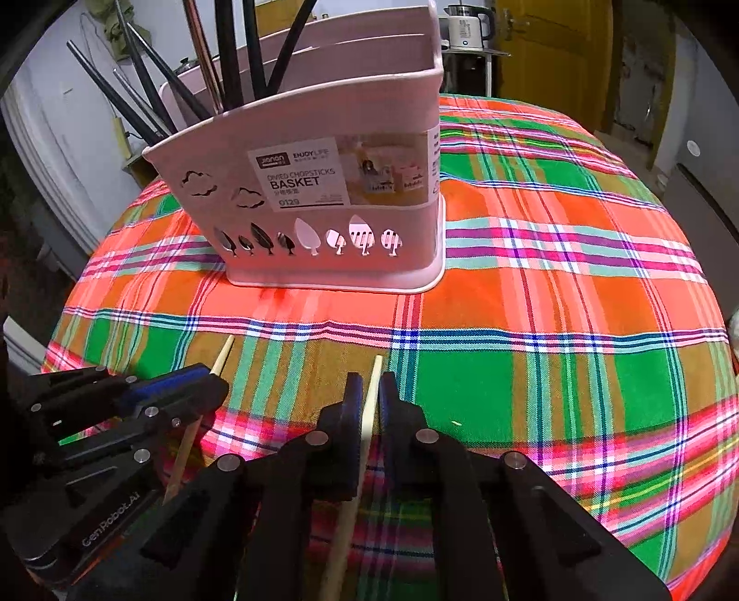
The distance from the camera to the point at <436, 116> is 3.1 inches.
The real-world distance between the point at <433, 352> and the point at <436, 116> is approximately 4.0 inches.
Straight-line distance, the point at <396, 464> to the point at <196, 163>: 5.6 inches.
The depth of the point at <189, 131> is 3.3 inches.
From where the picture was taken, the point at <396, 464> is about 2.8 inches away.
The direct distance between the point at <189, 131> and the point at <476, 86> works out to 62.5 inches.
